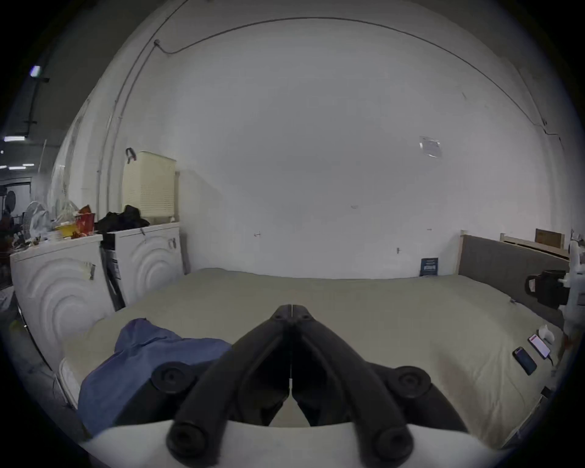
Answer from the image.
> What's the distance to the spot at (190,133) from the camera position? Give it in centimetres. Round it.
111
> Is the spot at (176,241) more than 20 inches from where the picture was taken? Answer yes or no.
yes
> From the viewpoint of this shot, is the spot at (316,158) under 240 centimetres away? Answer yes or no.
yes
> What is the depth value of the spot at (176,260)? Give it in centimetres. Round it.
107
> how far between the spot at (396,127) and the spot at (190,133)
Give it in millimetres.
1617
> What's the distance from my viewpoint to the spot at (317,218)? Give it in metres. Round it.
1.10
